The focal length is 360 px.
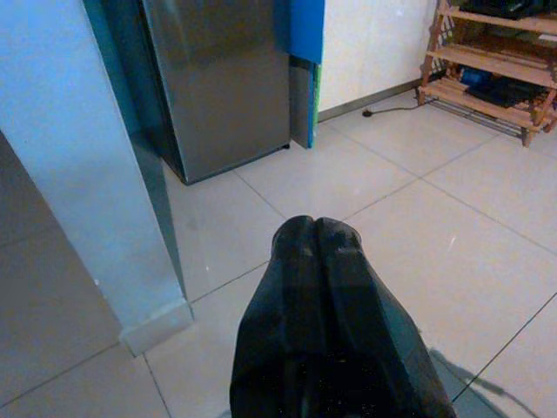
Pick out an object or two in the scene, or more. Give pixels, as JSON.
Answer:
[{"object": "wooden rack", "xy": [487, 70]}]

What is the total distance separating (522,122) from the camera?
1.474 meters

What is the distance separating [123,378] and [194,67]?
0.854 metres

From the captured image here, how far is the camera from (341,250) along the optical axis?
0.078 metres

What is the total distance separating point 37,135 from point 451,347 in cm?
91.3

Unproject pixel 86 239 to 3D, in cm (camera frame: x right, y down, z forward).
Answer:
(-33.4, 4.7, 60.4)

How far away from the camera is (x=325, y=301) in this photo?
69 mm

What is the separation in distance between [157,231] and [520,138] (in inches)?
61.30

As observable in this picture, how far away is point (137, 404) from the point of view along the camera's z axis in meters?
0.751

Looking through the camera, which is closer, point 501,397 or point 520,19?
point 501,397

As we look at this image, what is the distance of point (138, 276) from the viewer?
0.718 metres

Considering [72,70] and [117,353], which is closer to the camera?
[72,70]

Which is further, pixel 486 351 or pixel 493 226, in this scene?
pixel 493 226

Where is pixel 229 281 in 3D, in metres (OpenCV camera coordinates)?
(-0.148, 0.193, 0.977)

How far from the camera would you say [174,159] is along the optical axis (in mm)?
1280

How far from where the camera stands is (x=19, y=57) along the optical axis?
0.429 meters

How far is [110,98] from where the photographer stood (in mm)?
511

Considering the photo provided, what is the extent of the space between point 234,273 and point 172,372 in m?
0.296
